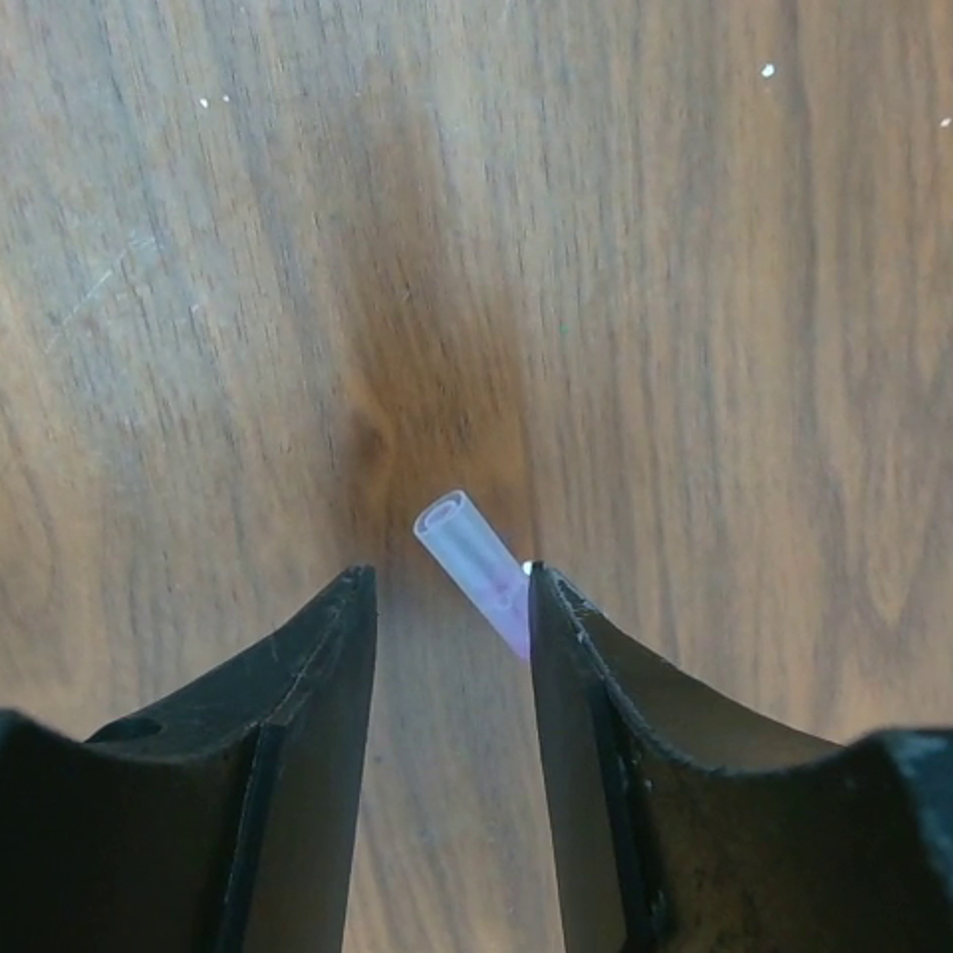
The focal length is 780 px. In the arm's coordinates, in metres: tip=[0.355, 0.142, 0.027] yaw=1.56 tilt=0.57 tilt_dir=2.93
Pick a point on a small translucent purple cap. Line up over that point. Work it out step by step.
Small translucent purple cap: at (467, 546)
Going straight down, the gripper lands at: (440, 551)
Offset right in the image ≈ 0.006 m
Offset up in the image ≈ 0.001 m
Image right, in the arm's axes = (cos(yaw), sin(yaw)) = (cos(1.56), sin(1.56)) = (0.011, 1.000)
Image up, in the arm's axes = (-sin(yaw), cos(yaw)) = (-1.000, 0.011)
Move = offset right × image right + offset up × image up = 0.006 × (0.011, 1.000) + 0.001 × (-1.000, 0.011) = (-0.001, 0.006) m
Goal = tip + move = (0.355, 0.142) + (-0.001, 0.006) = (0.354, 0.148) m
Length of the move = √((-0.001)² + 0.006²) = 0.006 m
Lined up before the move (within 0.02 m)? 0.006 < 0.02, so yes
